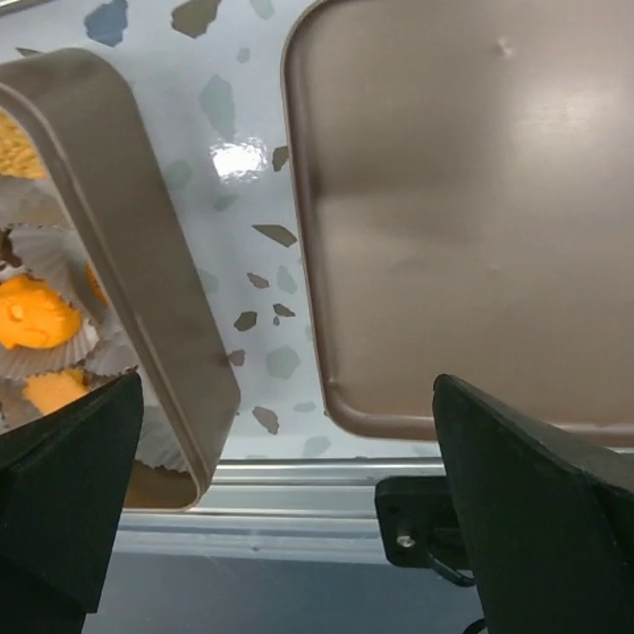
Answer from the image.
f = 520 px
**If you want to line up with the metal tray at column 497, row 155, is it a left or a right move?**
right

**fingertips to the metal tray at column 497, row 155, forward component along the gripper's axis only (m)?**
0.076

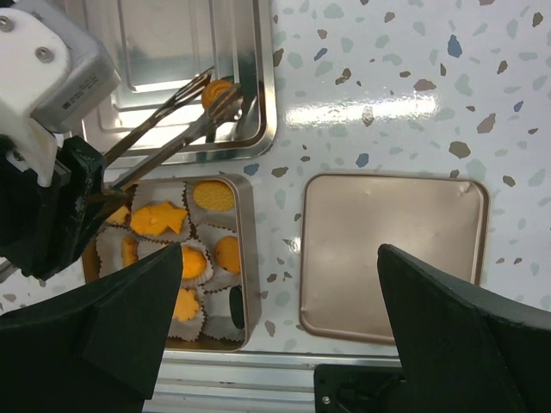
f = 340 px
**If you want to line up with the metal tray at column 433, row 218, is it a left or a right move?**
right

**fingertips to the metal tray at column 433, row 218, forward component along the gripper's axis only (m)?**
0.138

